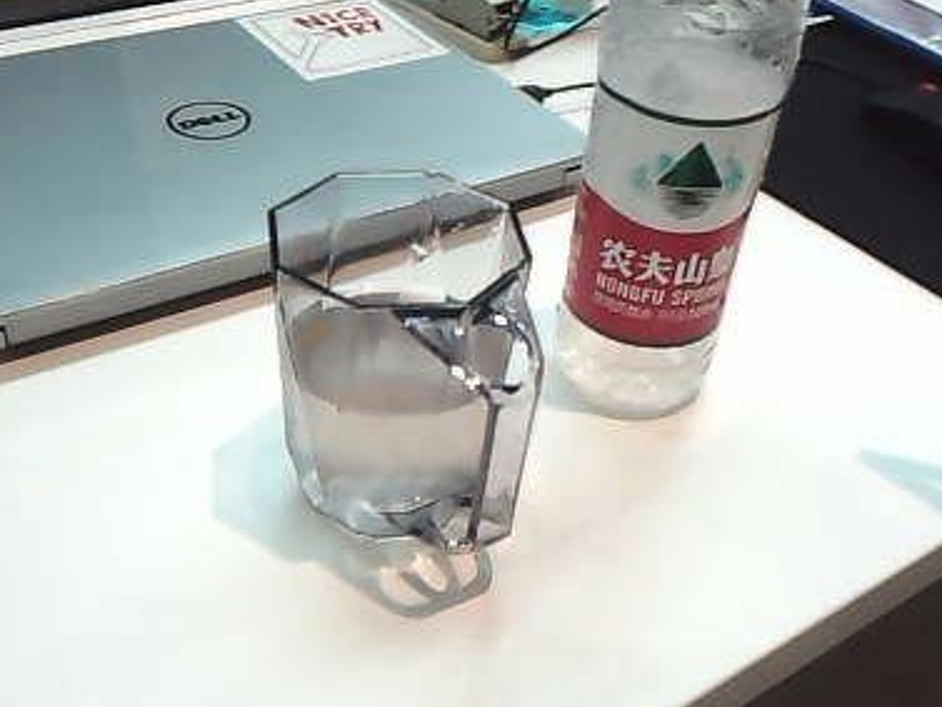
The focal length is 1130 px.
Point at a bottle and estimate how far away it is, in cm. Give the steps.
Position in the image: (700, 38)
Endpoints: (595, 95), (774, 131)
Size in the image = √((774 − 595)² + (131 − 95)²) = 183 px
Physical size ≈ 6.0 cm
Depth = focal length × physical size / size in the image = 1130 × 6.0 / 183 = 37.0 cm
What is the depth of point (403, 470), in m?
0.350
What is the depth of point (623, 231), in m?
0.398
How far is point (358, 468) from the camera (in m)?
0.356
